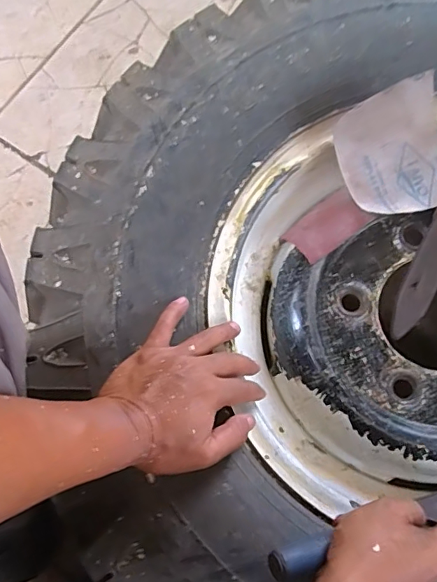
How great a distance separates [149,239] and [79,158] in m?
0.119

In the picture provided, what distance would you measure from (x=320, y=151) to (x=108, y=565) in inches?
17.24

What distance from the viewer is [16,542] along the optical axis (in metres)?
0.483

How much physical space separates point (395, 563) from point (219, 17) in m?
0.530

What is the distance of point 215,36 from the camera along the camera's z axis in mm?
546

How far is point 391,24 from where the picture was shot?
20.89 inches

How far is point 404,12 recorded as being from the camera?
21.06 inches

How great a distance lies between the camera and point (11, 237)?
705 millimetres

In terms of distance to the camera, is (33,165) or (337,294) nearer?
(337,294)

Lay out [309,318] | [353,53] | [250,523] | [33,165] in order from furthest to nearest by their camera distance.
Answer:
[33,165]
[353,53]
[309,318]
[250,523]

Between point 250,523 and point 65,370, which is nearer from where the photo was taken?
point 250,523

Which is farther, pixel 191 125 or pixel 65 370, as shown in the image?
pixel 191 125

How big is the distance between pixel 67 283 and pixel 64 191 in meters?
0.099

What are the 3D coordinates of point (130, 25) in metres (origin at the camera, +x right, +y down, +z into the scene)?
(-0.132, -0.392, 0.814)

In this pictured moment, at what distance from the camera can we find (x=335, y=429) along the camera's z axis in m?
0.454

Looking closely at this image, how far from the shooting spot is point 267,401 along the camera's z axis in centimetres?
48.4

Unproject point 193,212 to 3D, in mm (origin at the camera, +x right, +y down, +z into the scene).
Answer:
(-23, -71, 484)

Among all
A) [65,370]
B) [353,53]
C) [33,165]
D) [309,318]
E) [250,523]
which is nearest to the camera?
[250,523]

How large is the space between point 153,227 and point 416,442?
30.8cm

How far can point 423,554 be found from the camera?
0.316m

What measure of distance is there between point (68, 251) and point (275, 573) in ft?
1.069

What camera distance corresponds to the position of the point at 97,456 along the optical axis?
31.1 cm

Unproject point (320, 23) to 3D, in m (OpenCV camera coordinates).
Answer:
(0.100, -0.258, 0.532)
